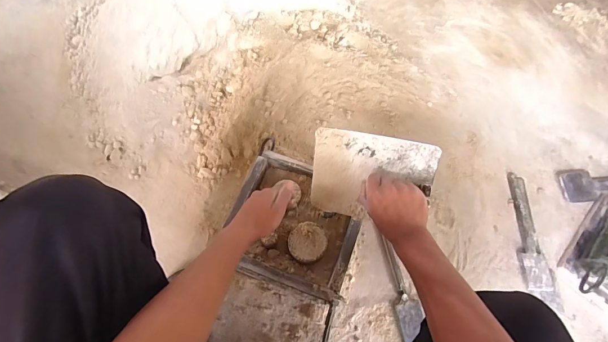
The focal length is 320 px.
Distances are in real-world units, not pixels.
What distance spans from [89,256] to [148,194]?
1.567 ft

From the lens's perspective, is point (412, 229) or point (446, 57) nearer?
point (412, 229)

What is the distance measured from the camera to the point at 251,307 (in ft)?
2.194

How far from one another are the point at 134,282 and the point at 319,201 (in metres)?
0.358

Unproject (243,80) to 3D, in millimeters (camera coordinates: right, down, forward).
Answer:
(-158, -236, 836)

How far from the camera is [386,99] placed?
0.898 m

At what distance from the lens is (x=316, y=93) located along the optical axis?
86.4cm

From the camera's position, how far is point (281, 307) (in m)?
0.670

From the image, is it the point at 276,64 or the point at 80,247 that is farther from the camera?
the point at 276,64

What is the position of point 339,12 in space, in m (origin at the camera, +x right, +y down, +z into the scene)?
(0.115, -0.511, 1.032)

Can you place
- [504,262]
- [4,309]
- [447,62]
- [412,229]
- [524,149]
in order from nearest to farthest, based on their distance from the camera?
[4,309] → [412,229] → [504,262] → [524,149] → [447,62]

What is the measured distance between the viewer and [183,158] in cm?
78.6

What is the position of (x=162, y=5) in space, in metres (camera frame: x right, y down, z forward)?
(-0.336, -0.392, 0.762)

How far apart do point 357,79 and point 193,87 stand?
0.444 m

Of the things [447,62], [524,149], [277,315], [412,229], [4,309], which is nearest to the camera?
[4,309]

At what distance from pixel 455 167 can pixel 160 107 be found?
0.790 metres

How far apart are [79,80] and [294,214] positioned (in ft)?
2.309

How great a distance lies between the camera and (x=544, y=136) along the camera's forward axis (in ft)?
2.884

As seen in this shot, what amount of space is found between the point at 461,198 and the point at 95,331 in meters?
0.793

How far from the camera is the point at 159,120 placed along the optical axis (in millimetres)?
813

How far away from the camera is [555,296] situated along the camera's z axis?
708mm

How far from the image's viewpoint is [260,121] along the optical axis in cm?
79.9

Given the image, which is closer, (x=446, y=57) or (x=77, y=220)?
(x=77, y=220)
